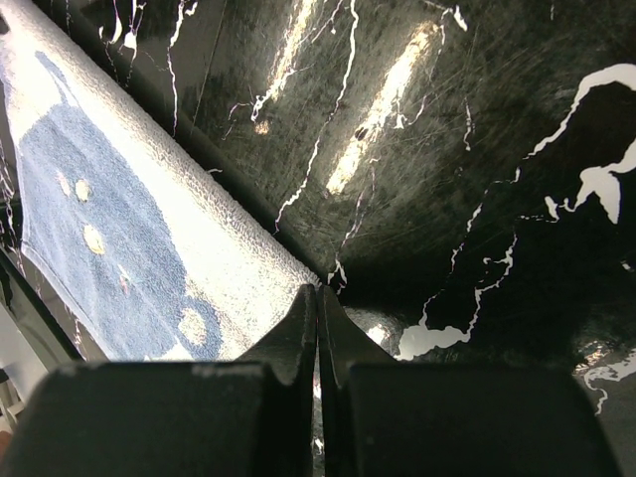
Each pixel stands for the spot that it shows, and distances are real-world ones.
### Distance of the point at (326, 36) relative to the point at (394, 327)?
About 9.7 centimetres, straight-line.

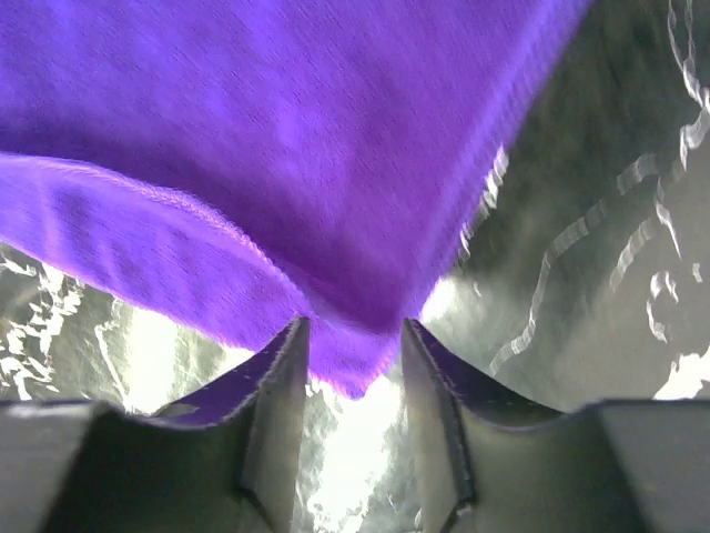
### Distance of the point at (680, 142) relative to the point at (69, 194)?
About 23.5 centimetres, straight-line.

